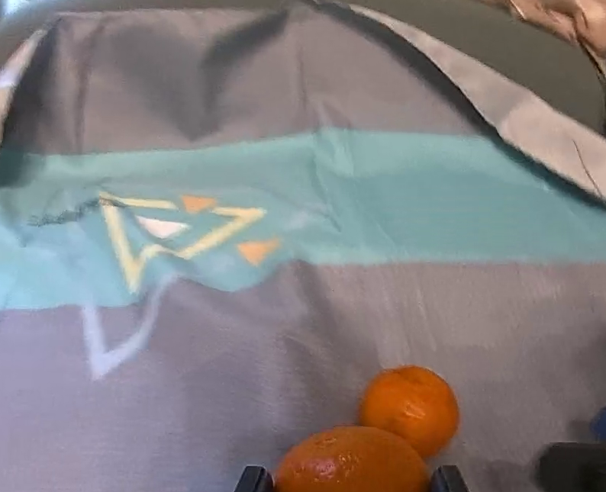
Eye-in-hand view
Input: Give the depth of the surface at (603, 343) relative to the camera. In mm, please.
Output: I'd estimate 239mm.
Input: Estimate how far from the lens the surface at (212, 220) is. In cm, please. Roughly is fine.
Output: About 34cm.
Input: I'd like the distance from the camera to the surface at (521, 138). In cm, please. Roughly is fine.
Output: Close to 45cm.
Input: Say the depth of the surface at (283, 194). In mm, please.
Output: I'd estimate 384mm.
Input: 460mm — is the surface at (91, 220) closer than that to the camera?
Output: yes
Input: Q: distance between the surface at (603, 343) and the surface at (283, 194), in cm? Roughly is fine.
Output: roughly 26cm
